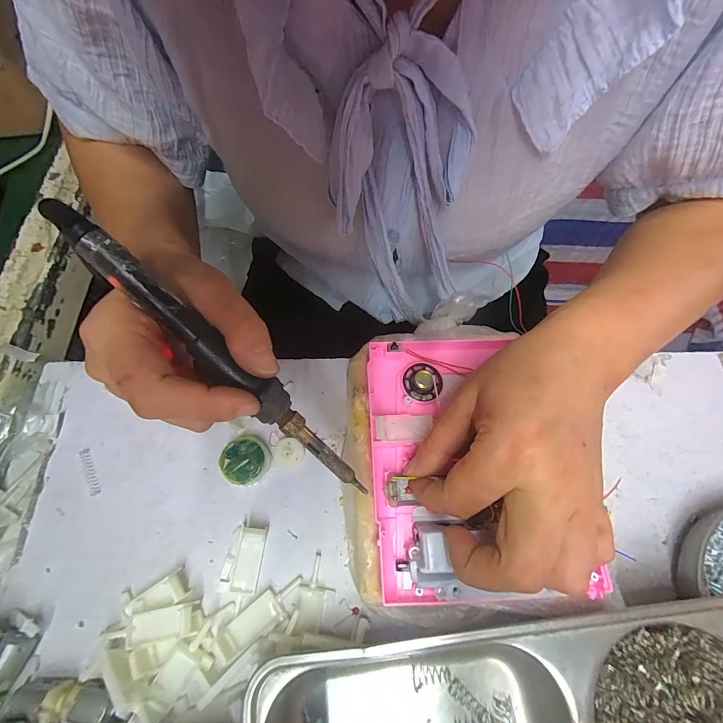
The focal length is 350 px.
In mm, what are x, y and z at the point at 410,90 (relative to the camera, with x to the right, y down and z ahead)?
(24, -134, 175)

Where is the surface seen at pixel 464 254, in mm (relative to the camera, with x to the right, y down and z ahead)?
(81, -84, 279)

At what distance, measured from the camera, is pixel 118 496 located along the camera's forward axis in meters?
0.259

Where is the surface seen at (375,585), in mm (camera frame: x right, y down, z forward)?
(8, 131, 208)

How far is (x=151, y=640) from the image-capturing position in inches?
8.51

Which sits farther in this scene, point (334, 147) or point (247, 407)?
point (334, 147)

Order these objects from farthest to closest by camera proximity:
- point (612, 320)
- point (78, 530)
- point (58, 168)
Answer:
point (58, 168), point (78, 530), point (612, 320)

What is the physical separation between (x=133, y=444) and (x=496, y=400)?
0.870ft

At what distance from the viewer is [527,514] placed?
15.3 cm

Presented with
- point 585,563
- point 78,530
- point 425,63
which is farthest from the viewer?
point 78,530

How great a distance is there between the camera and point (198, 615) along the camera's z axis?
8.89 inches

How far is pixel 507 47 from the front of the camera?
17.0 centimetres

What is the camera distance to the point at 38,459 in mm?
267

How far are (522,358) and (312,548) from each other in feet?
0.615

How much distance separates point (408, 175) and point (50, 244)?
1.111 feet

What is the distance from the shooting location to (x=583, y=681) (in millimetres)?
185

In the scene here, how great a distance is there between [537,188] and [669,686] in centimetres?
28.9

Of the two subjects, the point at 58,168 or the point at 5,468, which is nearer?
the point at 5,468

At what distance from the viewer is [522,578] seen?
0.470ft

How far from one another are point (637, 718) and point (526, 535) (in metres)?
0.132

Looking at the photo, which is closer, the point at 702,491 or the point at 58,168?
the point at 702,491

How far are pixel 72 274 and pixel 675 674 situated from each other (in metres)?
0.534

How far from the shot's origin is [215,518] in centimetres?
25.3
